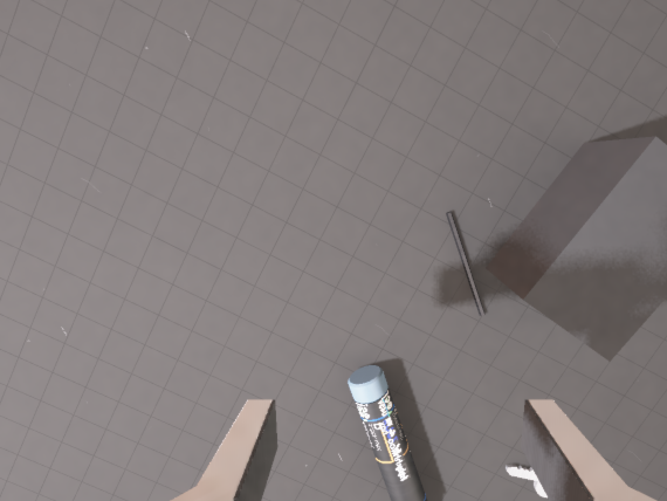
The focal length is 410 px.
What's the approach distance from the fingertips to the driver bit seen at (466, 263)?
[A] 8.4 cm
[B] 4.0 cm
A
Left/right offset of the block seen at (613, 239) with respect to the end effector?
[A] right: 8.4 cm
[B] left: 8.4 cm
A
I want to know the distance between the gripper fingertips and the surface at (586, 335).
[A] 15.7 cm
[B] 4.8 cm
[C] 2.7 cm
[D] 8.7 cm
D
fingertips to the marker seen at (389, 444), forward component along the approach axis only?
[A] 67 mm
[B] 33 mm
A
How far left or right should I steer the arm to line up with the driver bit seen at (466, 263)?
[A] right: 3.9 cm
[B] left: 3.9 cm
A
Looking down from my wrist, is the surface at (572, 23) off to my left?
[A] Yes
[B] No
B
